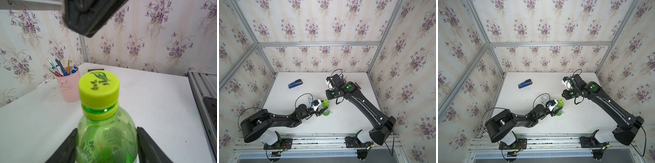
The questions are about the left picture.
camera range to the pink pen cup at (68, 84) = 345 millimetres
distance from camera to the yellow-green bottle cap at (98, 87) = 65 millimetres
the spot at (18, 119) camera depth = 332 millimetres
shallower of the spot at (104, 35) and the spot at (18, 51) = the spot at (18, 51)
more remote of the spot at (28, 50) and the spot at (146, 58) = the spot at (146, 58)
